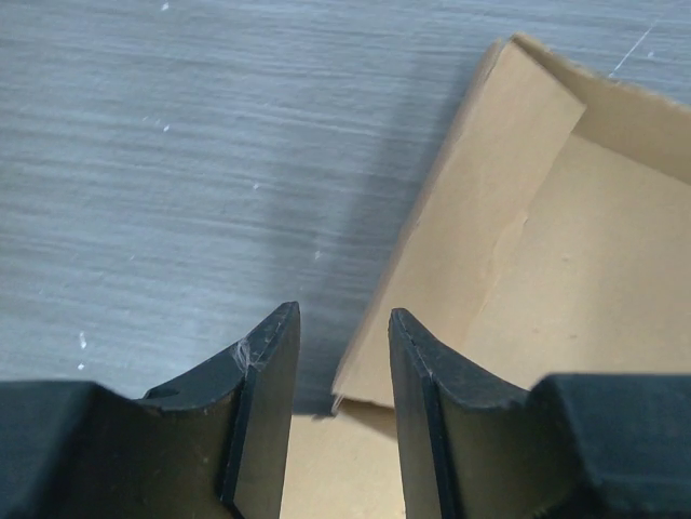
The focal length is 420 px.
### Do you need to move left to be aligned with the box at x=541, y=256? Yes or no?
No.

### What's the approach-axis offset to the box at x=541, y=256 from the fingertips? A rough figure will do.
8 centimetres.

